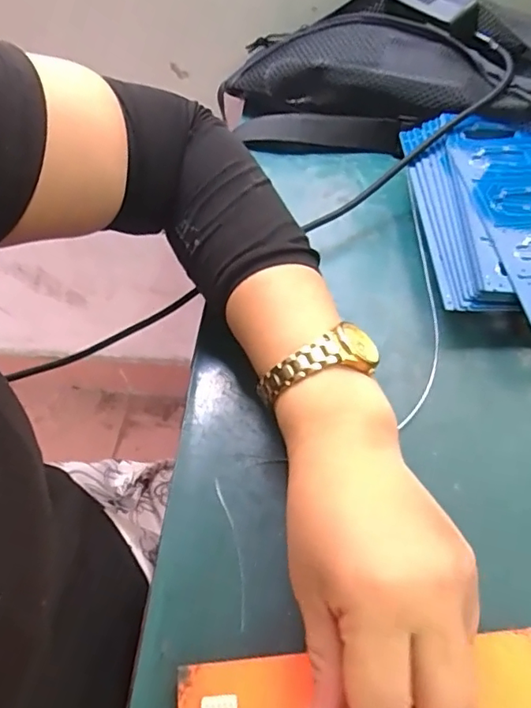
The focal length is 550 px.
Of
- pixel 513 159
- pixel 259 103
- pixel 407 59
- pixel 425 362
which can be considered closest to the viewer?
pixel 425 362

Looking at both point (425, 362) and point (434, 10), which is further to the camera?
point (434, 10)

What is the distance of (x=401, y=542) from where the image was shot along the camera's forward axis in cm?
20.9

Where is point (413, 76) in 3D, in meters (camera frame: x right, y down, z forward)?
(0.119, -0.222, 0.423)

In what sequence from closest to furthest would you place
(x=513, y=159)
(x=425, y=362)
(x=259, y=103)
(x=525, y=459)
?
(x=525, y=459) → (x=425, y=362) → (x=513, y=159) → (x=259, y=103)

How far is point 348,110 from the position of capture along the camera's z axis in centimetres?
44.8

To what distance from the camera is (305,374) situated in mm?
261

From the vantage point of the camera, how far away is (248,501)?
0.309m

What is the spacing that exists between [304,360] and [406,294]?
14.3cm

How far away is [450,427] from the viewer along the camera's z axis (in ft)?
1.053

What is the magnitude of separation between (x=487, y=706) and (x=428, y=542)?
85 mm

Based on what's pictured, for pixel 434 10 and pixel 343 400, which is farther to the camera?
pixel 434 10

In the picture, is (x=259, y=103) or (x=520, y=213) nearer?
(x=520, y=213)

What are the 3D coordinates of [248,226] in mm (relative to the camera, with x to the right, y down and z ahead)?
(-10, -70, 296)

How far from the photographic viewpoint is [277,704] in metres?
0.245

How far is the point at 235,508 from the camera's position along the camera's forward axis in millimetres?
308

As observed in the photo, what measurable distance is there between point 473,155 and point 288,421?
25.3 cm

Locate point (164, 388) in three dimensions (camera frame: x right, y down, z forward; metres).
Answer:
(-0.234, 0.079, 1.269)

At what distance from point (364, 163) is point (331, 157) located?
0.095 feet

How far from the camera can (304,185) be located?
1.453 feet

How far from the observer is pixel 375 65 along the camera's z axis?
43.4cm

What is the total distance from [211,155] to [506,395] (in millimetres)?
225

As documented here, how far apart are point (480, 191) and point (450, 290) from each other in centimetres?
8.0
